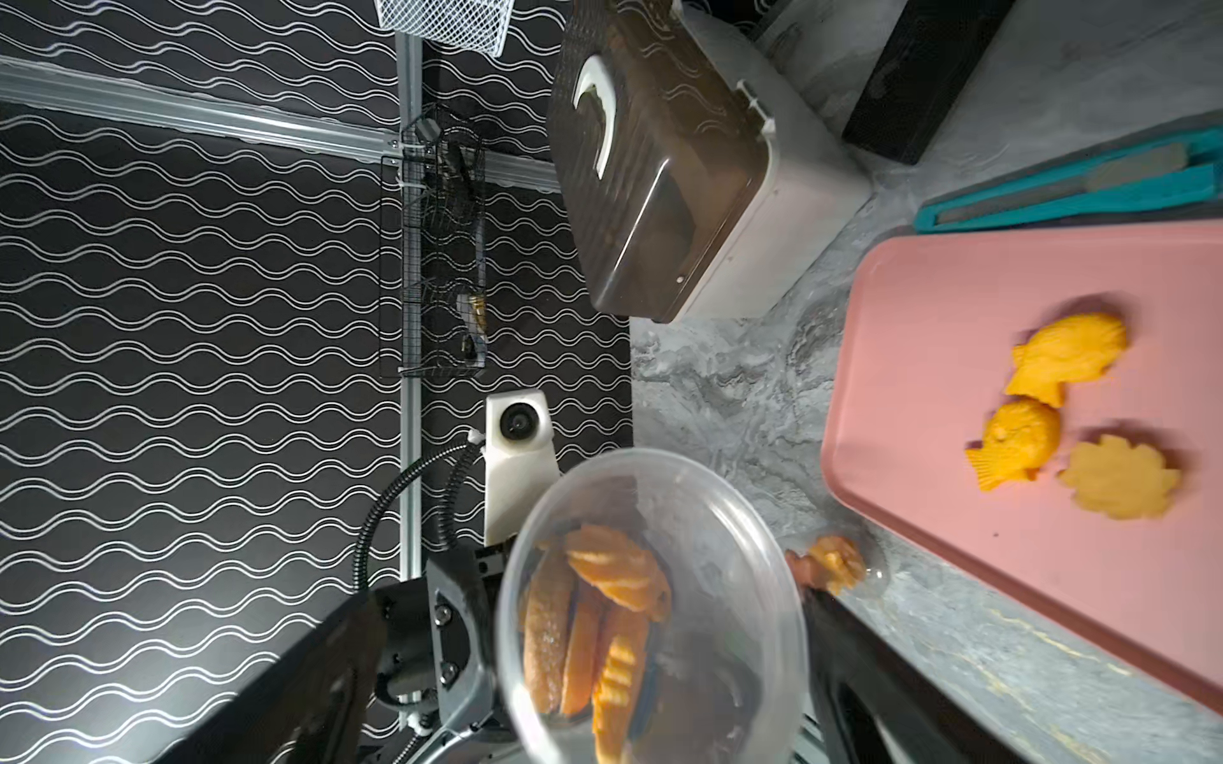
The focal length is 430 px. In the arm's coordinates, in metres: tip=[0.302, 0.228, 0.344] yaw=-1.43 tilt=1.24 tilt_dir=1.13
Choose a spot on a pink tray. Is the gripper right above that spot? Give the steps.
Pink tray: at (949, 298)
Going straight down, the gripper lands at: (1198, 508)
Gap right in the picture ≈ -0.099 m
Gap up in the picture ≈ 0.125 m
Picture right, in the arm's axes = (cos(yaw), sin(yaw)) = (cos(-1.43), sin(-1.43)) = (0.140, -0.990)
Picture up, in the arm's axes = (-sin(yaw), cos(yaw)) = (0.990, 0.140)
Move = gap right × picture right + gap up × picture up = -0.099 × (0.140, -0.990) + 0.125 × (0.990, 0.140) = (0.110, 0.116) m
New position = tip + move = (0.302, 0.228) + (0.110, 0.116) = (0.412, 0.344) m
Distance to move = √(0.110² + 0.116²) = 0.160 m
Lined up (within 0.02 m)? 0.160 ≥ 0.02, so no
